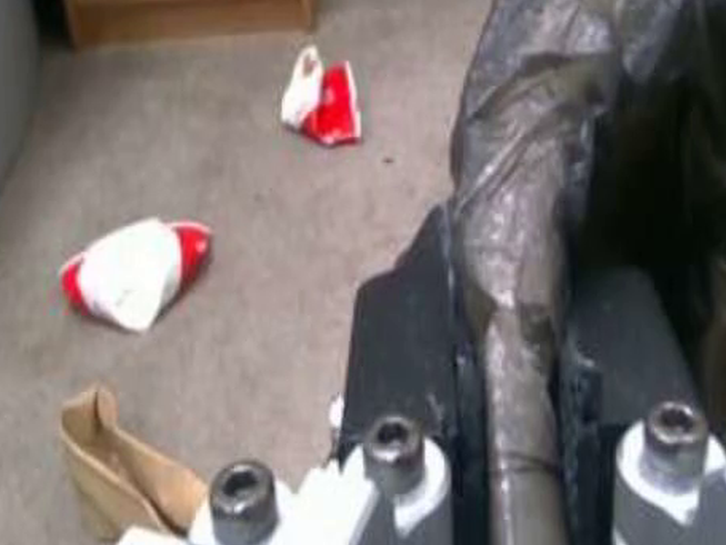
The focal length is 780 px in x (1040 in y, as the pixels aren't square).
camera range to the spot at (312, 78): 114.2 cm
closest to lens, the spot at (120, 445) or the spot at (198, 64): the spot at (120, 445)
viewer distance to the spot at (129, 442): 67.9 cm
